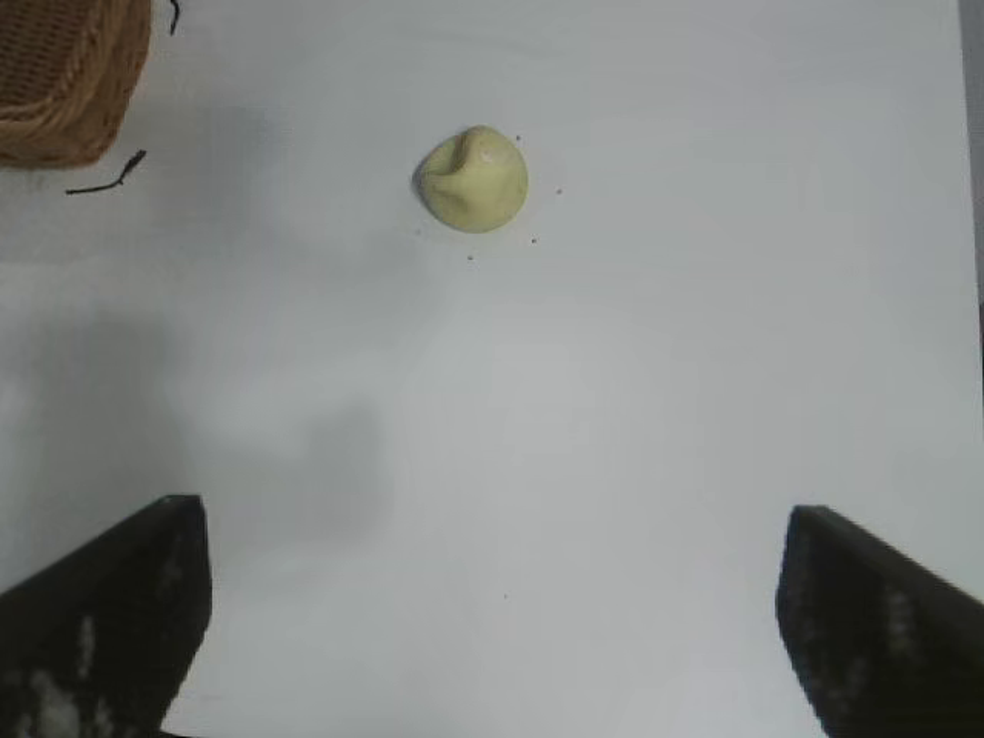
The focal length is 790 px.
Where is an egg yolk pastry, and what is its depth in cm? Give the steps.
Pixel: (474, 180)
Edge pixels: (431, 214), (520, 150)
Apparent span = √((520 − 431)² + (214 − 150)²) = 110 px
Actual span ≈ 6.1 cm
Distance = focal length × actual span ÷ apparent span = 790 × 6.1 ÷ 110 = 43.8 cm
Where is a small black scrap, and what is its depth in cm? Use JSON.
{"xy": [131, 165], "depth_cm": 45.2}
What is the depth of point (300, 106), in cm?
47.2
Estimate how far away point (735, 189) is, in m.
0.463
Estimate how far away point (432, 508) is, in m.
0.387
